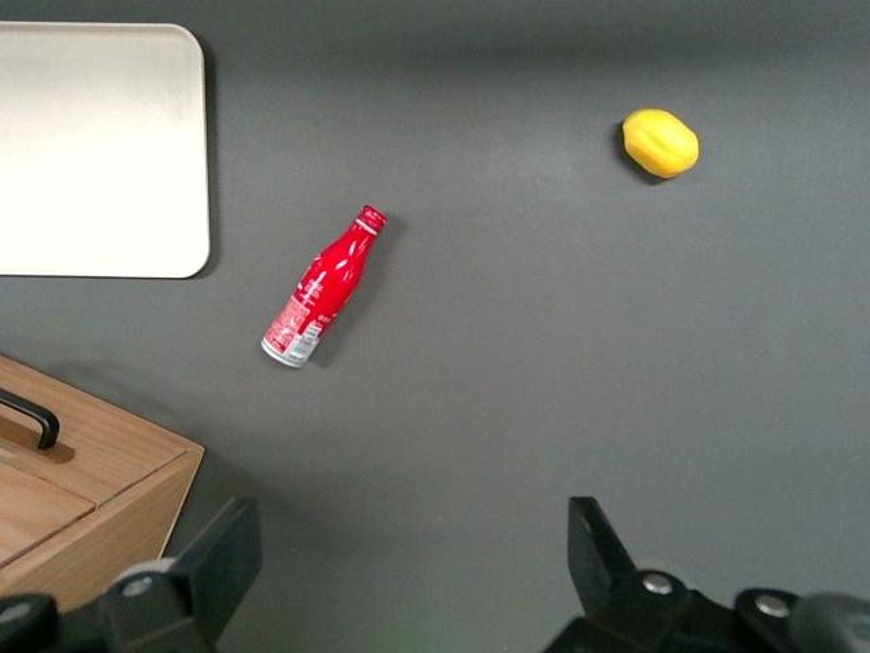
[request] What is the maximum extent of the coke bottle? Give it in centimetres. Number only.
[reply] 18.8
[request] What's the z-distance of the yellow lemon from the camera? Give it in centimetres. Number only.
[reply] 51.8
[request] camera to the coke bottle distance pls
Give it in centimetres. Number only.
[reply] 53.3
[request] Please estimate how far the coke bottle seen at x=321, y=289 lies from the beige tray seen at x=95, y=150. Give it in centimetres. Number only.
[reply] 31.1
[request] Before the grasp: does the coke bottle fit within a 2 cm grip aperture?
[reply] no
